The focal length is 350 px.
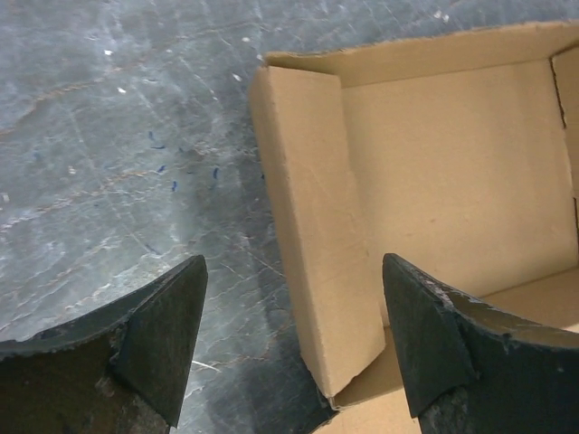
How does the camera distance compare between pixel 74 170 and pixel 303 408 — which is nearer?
pixel 74 170

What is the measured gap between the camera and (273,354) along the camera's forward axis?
0.245 metres

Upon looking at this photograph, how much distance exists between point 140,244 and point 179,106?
0.302ft

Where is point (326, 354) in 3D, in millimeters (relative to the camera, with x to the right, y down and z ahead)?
(17, 74, 188)

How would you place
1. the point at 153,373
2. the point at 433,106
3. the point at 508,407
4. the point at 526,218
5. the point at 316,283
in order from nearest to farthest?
the point at 508,407 → the point at 153,373 → the point at 316,283 → the point at 433,106 → the point at 526,218

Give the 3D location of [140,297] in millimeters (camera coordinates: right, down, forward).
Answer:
(-44, 23, 99)

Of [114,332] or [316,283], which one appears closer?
[114,332]

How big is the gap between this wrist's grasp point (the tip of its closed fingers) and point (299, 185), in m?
0.050

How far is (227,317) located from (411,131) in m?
0.188

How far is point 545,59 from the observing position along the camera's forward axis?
11.36 inches

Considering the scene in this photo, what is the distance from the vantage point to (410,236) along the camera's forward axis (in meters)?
0.264

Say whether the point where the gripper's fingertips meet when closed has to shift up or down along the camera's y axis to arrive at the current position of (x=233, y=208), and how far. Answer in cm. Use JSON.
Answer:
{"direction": "up", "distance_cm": 2.5}

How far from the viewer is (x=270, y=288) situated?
243 mm

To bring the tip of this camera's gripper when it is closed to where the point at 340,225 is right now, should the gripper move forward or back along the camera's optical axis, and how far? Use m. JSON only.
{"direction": "forward", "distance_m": 0.054}

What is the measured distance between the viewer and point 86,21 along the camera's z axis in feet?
0.699

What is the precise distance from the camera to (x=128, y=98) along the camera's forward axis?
0.721 ft

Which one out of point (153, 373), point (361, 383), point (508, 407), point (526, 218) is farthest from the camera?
point (526, 218)

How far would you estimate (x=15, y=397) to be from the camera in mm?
53

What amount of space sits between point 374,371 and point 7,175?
249mm

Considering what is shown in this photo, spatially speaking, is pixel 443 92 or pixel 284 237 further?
pixel 443 92

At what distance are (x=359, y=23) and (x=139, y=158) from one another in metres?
0.179

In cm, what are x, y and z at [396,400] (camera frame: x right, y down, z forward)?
(6.3, 11.3, 21.6)

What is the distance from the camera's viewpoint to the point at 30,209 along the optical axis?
0.687 feet

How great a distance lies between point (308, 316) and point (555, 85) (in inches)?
11.25

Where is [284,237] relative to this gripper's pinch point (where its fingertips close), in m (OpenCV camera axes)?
(-0.004, -0.007, 0.058)

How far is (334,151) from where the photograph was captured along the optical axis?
0.205 metres
